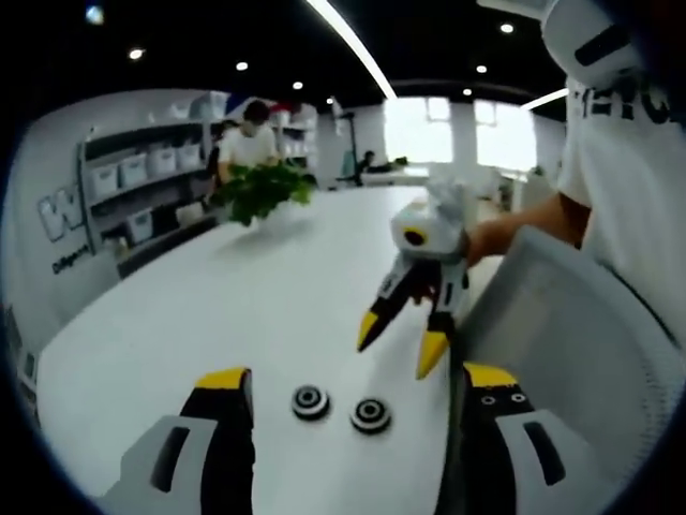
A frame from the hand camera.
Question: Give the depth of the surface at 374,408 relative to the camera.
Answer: 20.4cm

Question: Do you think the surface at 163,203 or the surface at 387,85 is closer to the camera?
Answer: the surface at 163,203

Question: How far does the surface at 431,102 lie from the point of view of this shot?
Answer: 390.2cm

